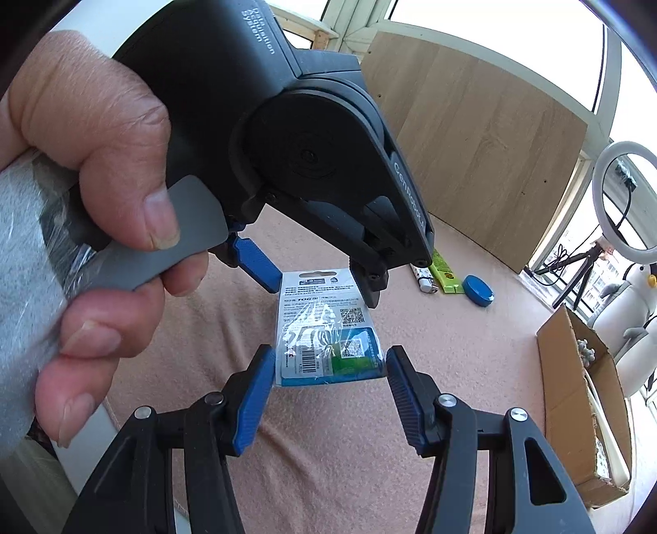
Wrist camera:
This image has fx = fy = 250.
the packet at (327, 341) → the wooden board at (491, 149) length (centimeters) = 51.4
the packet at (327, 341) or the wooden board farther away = wooden board
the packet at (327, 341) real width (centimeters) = 5.4
